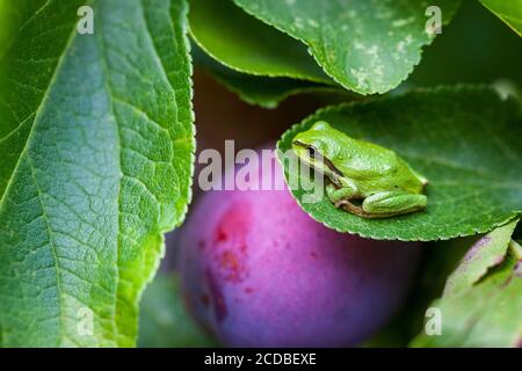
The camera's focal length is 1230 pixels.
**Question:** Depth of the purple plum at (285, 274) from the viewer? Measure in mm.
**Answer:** 225

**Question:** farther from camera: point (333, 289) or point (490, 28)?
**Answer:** point (490, 28)

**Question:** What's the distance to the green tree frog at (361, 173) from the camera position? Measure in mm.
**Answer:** 218

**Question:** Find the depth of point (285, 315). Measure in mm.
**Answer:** 228

